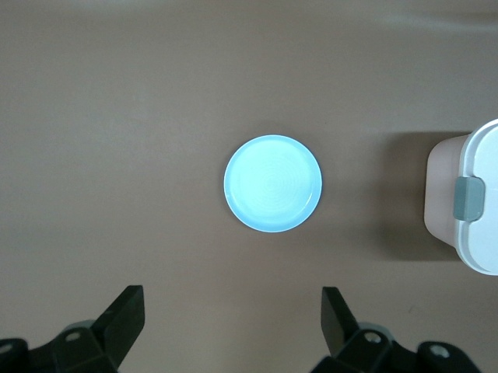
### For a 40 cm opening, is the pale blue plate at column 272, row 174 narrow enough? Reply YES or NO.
YES

